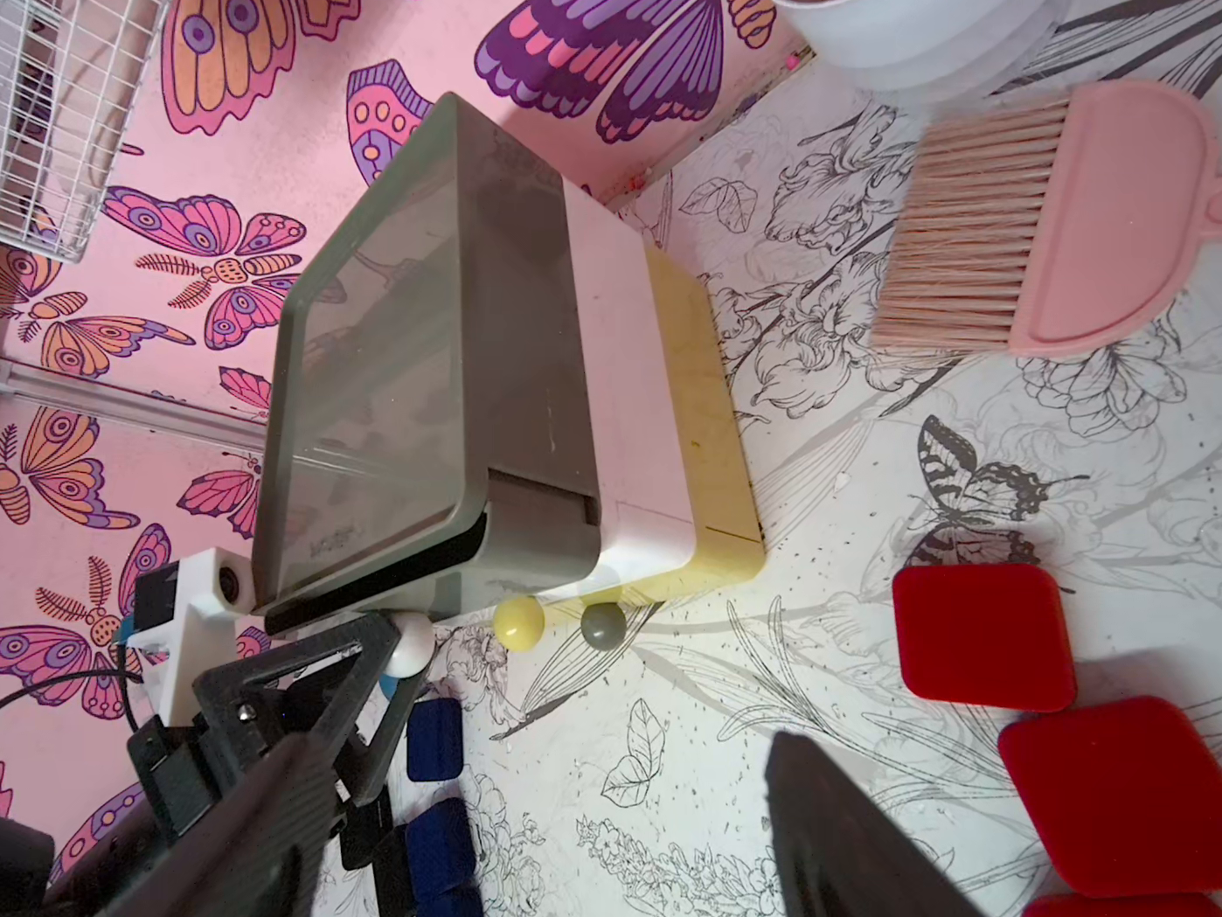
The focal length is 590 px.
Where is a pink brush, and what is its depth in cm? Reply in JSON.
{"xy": [1069, 200], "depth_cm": 26.7}
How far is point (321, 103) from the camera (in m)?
0.448
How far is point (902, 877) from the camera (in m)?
0.064
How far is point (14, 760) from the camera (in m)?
0.618
